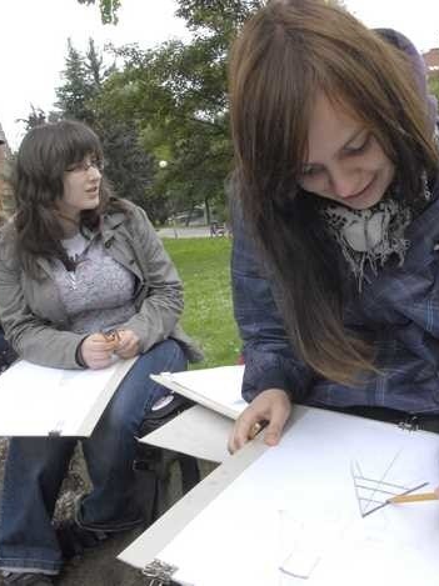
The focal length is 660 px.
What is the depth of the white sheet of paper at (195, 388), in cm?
202.3
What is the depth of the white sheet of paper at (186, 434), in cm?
184.4
